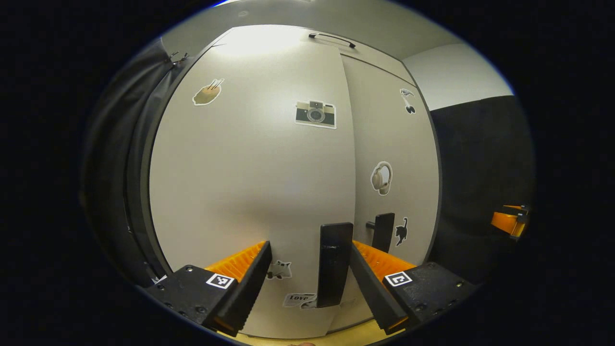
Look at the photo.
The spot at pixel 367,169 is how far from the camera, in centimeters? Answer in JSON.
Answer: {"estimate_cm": 18.9}
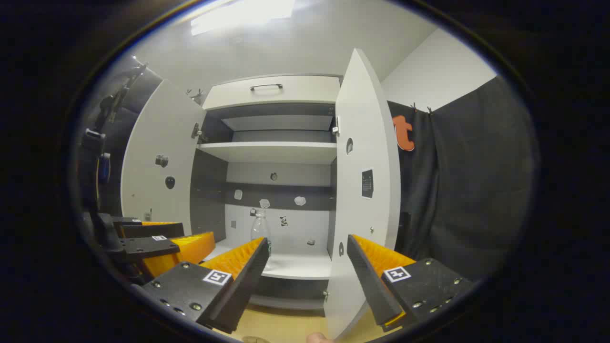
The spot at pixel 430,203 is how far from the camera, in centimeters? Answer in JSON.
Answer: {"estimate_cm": 77.0}
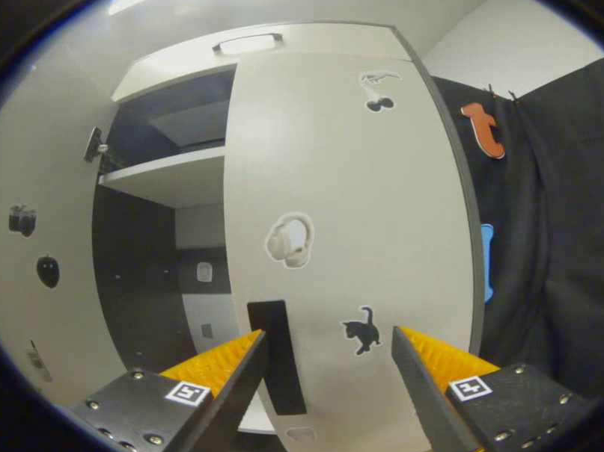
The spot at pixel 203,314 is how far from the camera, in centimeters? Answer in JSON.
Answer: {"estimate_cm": 53.8}
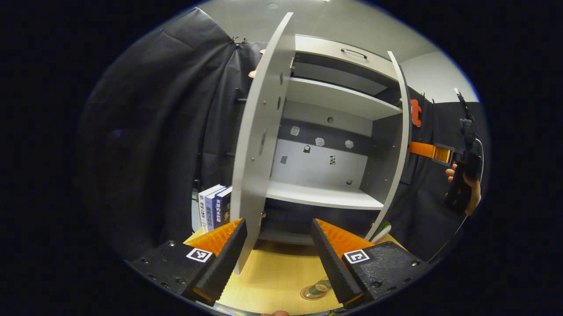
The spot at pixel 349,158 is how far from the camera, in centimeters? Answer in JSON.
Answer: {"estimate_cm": 65.3}
